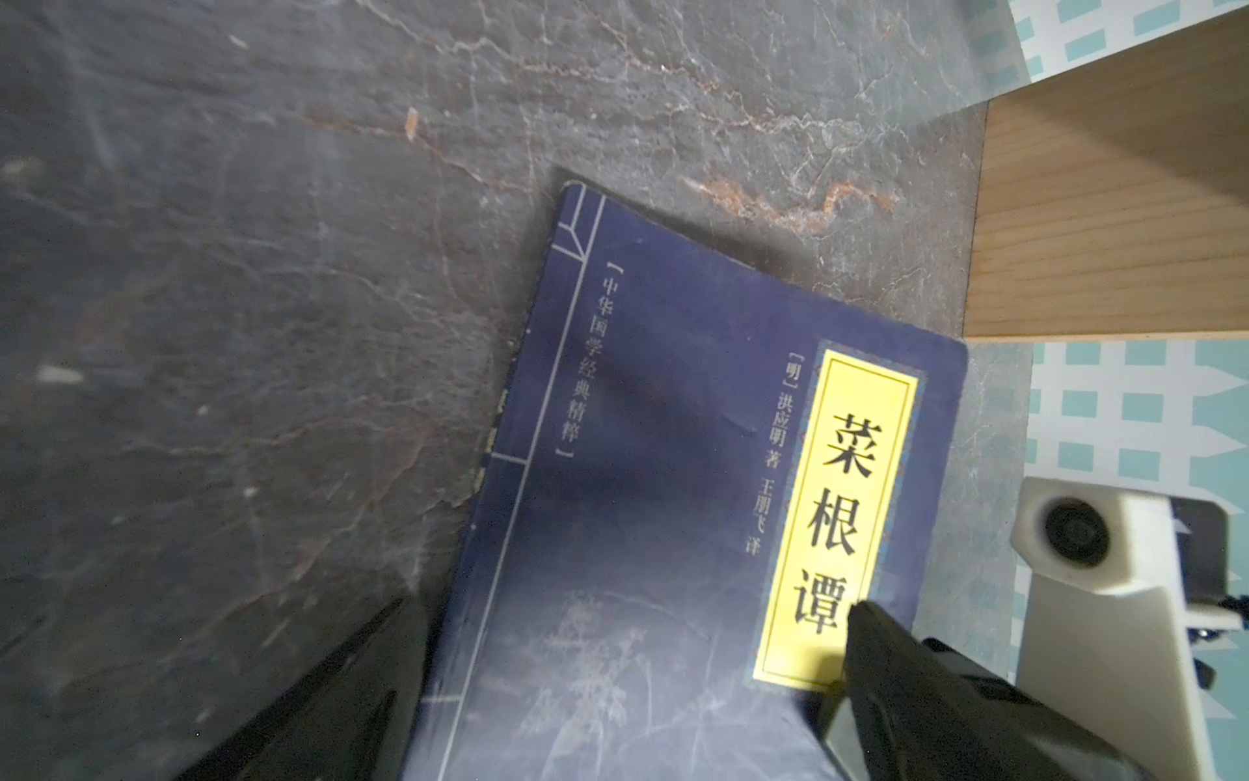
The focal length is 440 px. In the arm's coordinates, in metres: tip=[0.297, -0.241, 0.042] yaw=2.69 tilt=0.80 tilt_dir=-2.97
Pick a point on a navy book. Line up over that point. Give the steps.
Navy book: pixel (726, 427)
Where the gripper would land: (575, 591)
Offset right in the picture ≈ 0.042 m
Offset up in the picture ≈ 0.036 m
Picture right, in the arm's axes = (cos(yaw), sin(yaw)) = (cos(2.69), sin(2.69)) = (-0.900, 0.436)
Picture up, in the arm's axes = (-sin(yaw), cos(yaw)) = (-0.436, -0.900)
Move = offset right × picture right + offset up × picture up = 0.042 × (-0.900, 0.436) + 0.036 × (-0.436, -0.900) = (-0.053, -0.014) m
Goal = tip + move = (0.297, -0.241) + (-0.053, -0.014) = (0.244, -0.255) m
Distance to move = √((-0.053)² + (-0.014)²) = 0.055 m
Lined up already (within 0.02 m)? 0.055 ≥ 0.02, so no
